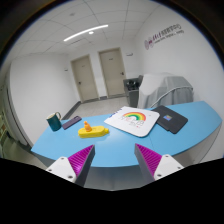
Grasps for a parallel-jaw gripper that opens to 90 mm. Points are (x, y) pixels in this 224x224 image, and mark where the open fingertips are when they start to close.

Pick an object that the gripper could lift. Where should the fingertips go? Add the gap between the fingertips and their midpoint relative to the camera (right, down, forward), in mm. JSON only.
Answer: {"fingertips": [[82, 125], [92, 125]], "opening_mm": 62, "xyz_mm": [-127, 73, 439]}

